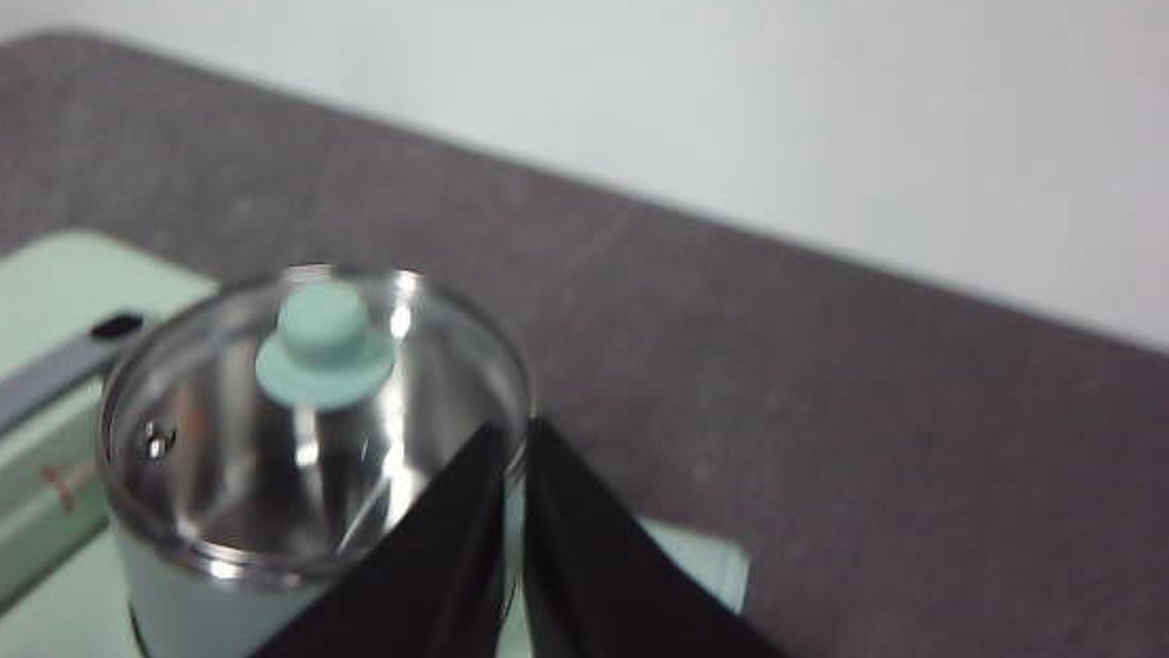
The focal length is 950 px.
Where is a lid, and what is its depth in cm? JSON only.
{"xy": [227, 466], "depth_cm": 38.0}
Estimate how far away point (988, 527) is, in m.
0.519
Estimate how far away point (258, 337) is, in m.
0.403
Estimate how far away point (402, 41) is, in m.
0.876
